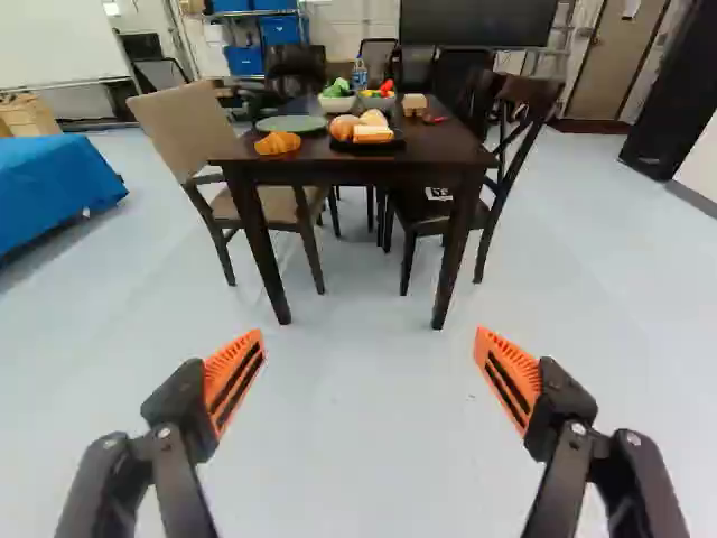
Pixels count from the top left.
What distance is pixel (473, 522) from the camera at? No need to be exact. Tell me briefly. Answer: Looks like 711 mm.
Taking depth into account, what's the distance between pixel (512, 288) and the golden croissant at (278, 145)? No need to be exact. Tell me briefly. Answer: Looks like 1238 mm.
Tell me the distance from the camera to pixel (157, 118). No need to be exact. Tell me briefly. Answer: 870 mm or so.
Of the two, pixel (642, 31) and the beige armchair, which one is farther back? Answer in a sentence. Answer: It would be pixel (642, 31).
